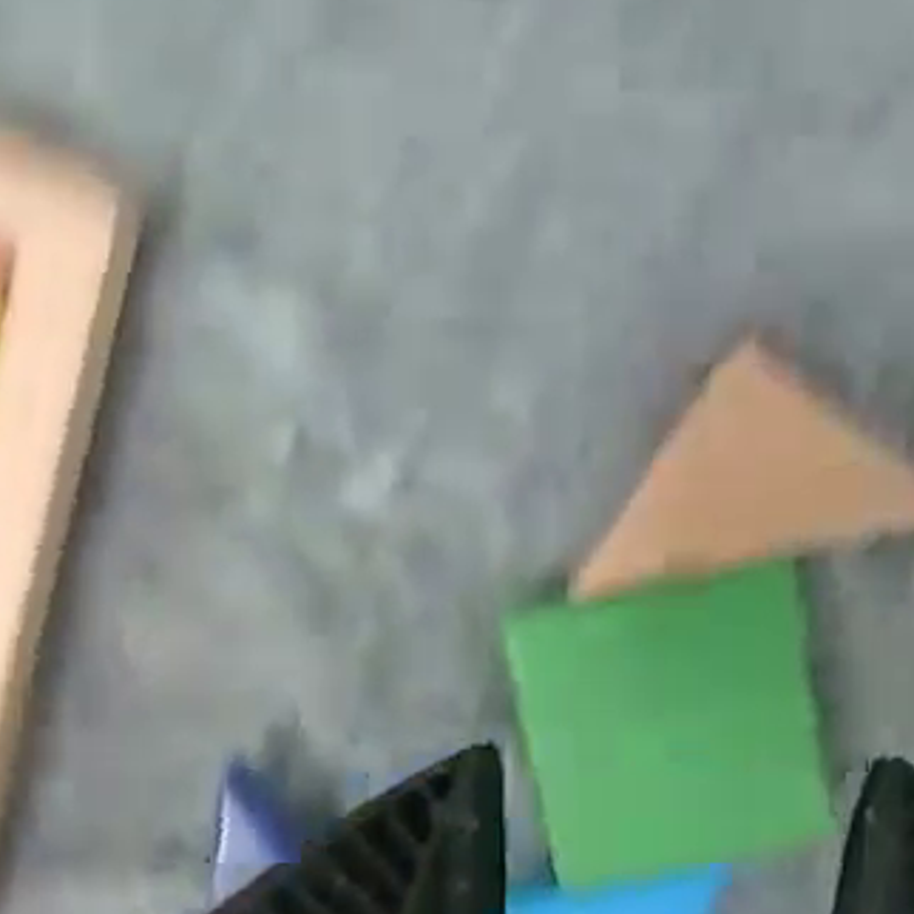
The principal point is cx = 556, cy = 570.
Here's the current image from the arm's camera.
Operator: The camera defines the axes x right, y down, z forward. What's the position of the tan triangle relative to it in centimetres?
Robot: 2.5, -1.2, 15.8
Operator: Estimate where the green square is relative to the camera in 3D, returning x, y, z in centimetres with axes x right, y down, z forward.
Robot: 1.3, 1.6, 16.0
